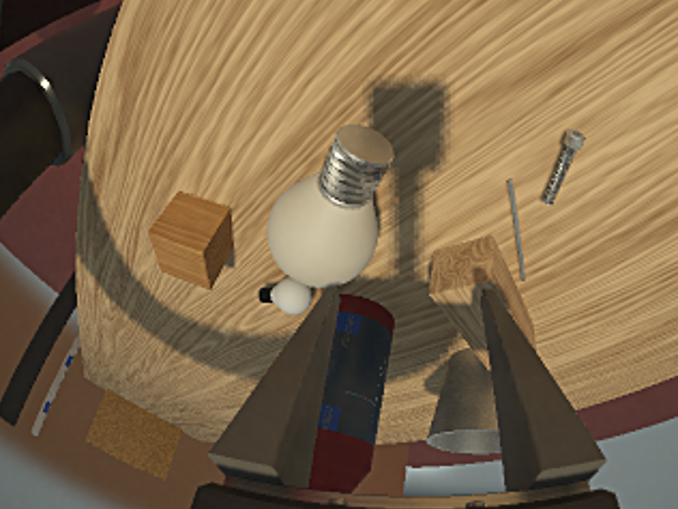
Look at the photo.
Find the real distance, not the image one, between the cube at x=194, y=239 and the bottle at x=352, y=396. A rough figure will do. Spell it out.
One hundred thirty-six millimetres.
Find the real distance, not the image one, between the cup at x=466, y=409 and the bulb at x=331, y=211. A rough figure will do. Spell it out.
One hundred ninety millimetres.
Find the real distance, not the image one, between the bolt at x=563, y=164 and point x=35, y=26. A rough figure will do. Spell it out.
One thousand three hundred sixty-two millimetres.
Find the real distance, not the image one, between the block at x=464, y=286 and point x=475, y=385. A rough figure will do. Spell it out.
One hundred twenty-one millimetres.
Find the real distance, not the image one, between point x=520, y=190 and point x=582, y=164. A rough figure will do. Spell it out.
Thirty-five millimetres.
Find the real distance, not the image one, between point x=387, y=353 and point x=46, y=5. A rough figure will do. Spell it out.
One thousand three hundred one millimetres.
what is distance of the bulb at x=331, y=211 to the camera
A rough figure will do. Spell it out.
One hundred fifty-four millimetres.
